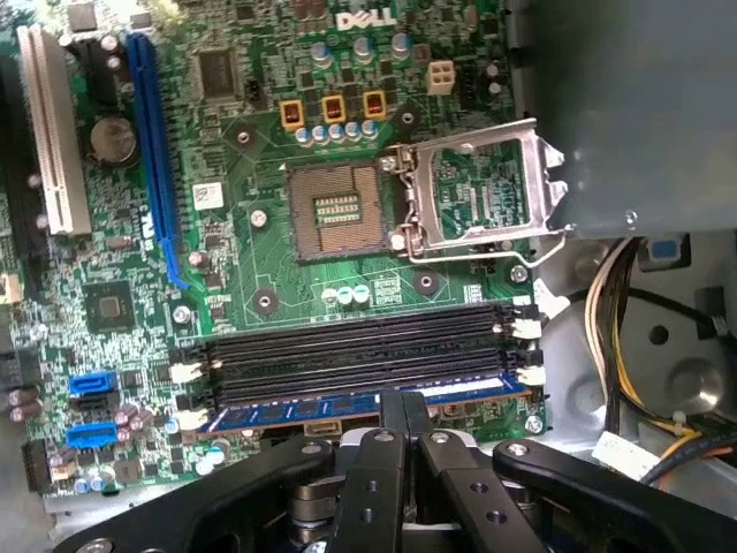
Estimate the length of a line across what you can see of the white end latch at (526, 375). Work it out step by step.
True span ≈ 1.2 cm
Edge pixels: (516, 375), (545, 375)
Span in pixels = 545 − 516 = 29 px
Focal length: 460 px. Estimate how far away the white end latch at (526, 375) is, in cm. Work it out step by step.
Depth = focal length × true span / span in pixels = 460 × 1.2 / 29 = 19.0 cm
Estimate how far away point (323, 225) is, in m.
0.209
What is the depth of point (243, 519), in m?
0.093
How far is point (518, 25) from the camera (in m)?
0.213
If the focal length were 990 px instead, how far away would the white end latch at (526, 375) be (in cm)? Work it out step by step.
Depth = focal length × true span / span in pixels = 990 × 1.2 / 29 = 41.0 cm
